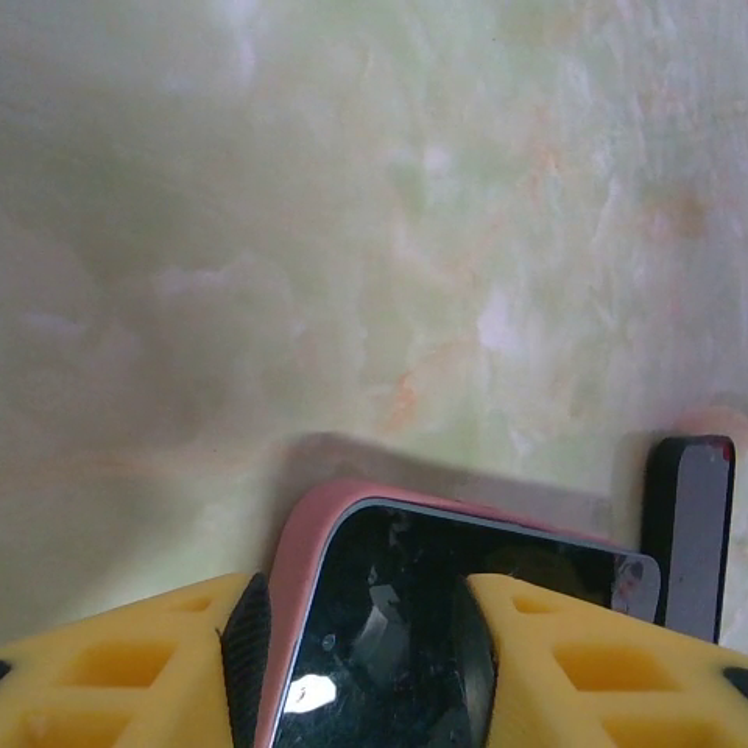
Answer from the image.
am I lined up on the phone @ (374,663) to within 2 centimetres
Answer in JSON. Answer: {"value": false}
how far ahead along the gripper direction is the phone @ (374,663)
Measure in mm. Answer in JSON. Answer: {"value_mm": 10}
